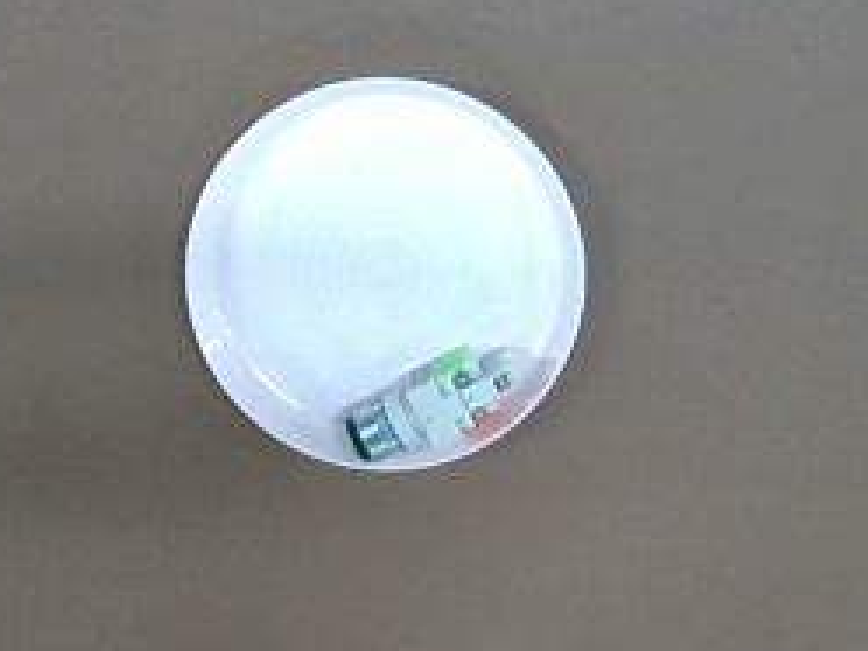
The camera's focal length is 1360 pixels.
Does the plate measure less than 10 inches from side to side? yes
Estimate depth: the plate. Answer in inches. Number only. 25.0
